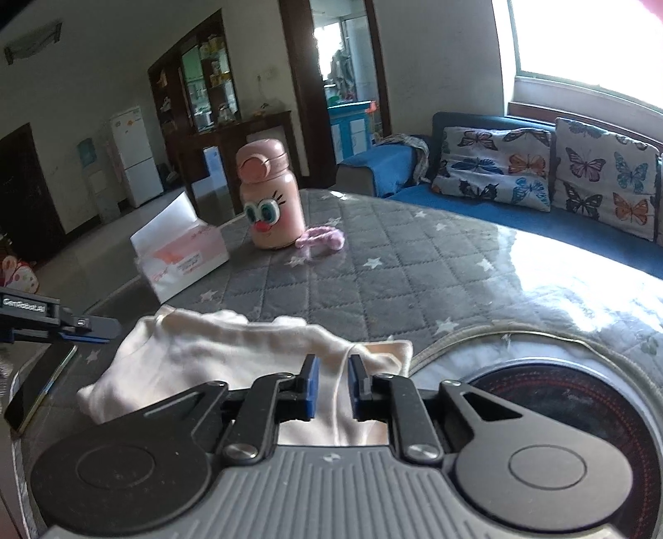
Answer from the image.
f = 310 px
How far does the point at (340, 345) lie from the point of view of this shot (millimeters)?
237 mm
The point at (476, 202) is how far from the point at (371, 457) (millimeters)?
1434 mm
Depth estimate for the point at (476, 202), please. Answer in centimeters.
126.0 cm
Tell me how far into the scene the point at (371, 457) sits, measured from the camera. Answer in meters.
0.054 m
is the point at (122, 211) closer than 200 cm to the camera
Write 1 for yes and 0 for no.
0
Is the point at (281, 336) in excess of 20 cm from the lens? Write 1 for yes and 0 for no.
1
